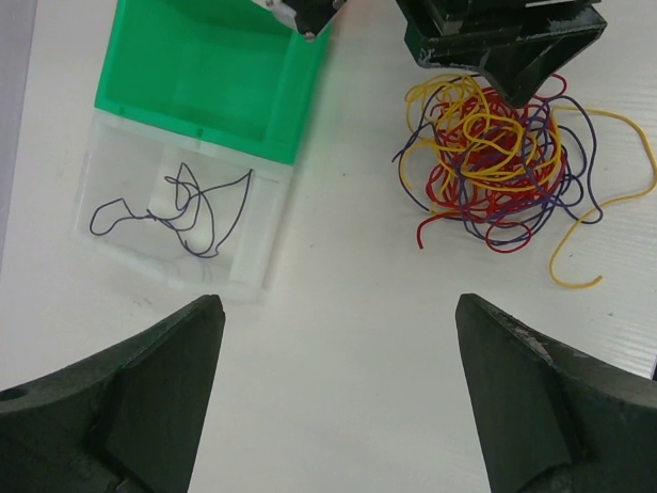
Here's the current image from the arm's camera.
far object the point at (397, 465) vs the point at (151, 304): The point at (151, 304)
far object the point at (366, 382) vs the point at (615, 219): The point at (366, 382)
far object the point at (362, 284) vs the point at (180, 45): The point at (180, 45)
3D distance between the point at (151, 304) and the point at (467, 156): 35.0 cm
